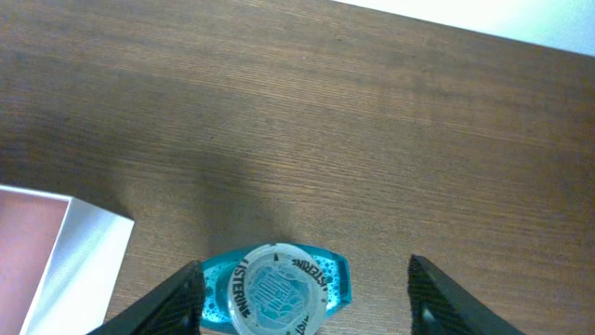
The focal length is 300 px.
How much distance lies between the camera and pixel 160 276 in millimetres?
246

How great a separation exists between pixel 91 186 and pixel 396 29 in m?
0.366

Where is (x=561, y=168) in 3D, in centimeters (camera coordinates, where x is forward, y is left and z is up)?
(33.2, -29.6, -0.2)

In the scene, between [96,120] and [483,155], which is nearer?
[96,120]

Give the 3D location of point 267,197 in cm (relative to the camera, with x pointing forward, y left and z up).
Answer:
(27.8, 2.5, -2.9)

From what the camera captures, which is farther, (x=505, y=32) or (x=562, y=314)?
(x=505, y=32)

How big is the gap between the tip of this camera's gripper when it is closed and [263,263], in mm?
11

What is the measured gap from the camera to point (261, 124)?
0.985 feet

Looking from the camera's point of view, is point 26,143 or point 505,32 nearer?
point 26,143

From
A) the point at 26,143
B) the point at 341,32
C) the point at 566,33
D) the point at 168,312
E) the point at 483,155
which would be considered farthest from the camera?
the point at 566,33

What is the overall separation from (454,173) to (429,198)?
0.138 feet

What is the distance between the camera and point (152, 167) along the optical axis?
0.896ft

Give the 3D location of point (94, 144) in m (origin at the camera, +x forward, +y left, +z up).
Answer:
(0.273, 0.183, 0.020)

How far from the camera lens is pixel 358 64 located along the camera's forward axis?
33.8 centimetres

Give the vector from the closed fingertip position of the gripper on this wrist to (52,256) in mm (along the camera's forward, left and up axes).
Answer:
(64, 129, -13)

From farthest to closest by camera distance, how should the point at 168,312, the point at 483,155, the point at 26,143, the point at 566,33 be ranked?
the point at 566,33
the point at 483,155
the point at 26,143
the point at 168,312

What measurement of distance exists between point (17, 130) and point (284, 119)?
0.241 meters

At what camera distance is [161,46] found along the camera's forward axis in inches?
12.36

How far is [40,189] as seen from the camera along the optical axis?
255mm

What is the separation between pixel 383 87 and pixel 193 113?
0.204 metres

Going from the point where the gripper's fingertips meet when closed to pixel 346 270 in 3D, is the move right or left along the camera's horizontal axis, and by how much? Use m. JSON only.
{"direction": "right", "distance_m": 0.024}

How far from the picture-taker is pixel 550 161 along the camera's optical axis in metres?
0.333

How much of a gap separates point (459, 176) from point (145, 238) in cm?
30.7

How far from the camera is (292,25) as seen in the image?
0.343 meters

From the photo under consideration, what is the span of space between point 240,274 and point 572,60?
511 millimetres

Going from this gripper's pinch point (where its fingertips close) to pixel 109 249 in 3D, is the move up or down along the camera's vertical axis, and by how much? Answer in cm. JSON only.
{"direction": "down", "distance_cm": 2.6}

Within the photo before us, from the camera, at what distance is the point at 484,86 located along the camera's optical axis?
13.94 inches
